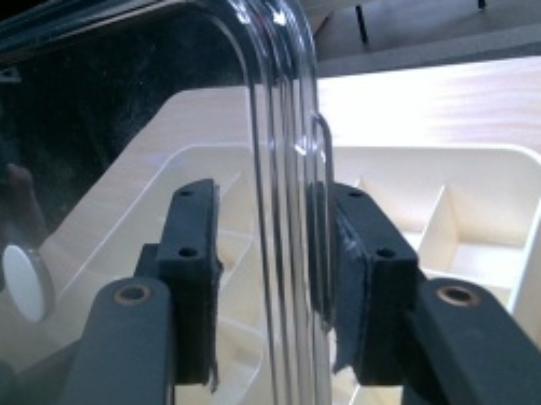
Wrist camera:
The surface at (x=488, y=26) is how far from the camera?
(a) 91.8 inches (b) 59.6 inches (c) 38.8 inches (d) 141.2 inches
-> (b)
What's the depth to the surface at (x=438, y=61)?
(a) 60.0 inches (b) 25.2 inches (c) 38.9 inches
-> (a)
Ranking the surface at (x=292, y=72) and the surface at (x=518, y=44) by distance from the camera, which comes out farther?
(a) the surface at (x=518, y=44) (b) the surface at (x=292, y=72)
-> (a)
